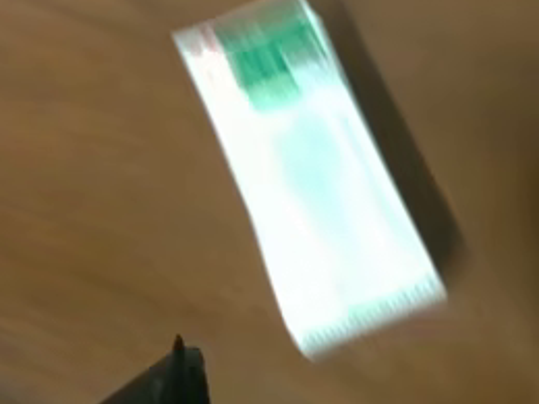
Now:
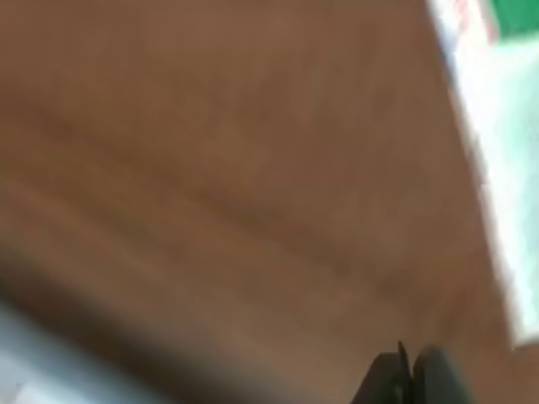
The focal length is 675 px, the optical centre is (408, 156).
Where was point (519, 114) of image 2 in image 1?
[270, 158]
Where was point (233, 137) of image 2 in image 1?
[39, 222]
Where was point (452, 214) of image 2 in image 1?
[241, 252]
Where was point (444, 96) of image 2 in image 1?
[223, 152]
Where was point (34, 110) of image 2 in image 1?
out of view
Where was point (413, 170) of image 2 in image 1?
[203, 221]
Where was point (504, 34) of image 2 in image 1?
[252, 93]
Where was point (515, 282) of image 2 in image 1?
[282, 298]
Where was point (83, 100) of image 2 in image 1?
out of view
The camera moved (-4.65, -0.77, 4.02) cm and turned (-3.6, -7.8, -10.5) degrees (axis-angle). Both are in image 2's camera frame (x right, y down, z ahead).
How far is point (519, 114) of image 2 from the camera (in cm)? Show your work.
In image 1: (270, 158)
Lens distortion: small
Without the rotation = (270, 158) rotated by (3.6, 7.8, 10.5) degrees = (369, 100)
Parallax in x = 369 - 519 = -150 px
Pixels from centre = 369 - 408 = -39 px
Depth = (focal length × move right - pixels from centre × move ahead) / parallax = (675 × (-4.65) - (-39) × 4.02) / (-150) = (-3138.75 - (-156.78)) / (-150) = -2981.97 / (-150) = 19.9 cm
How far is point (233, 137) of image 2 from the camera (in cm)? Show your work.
In image 1: (39, 222)
Lens distortion: small
Without the rotation = (39, 222) rotated by (3.6, 7.8, 10.5) degrees = (149, 121)
Parallax in x = 149 - 233 = -84 px
Pixels from centre = 149 - 408 = -259 px
Depth = (focal length × move right - pixels from centre × move ahead) / parallax = (675 × (-4.65) - (-259) × 4.02) / (-84) = (-3138.75 - (-1041.18)) / (-84) = -2097.57 / (-84) = 25.0 cm
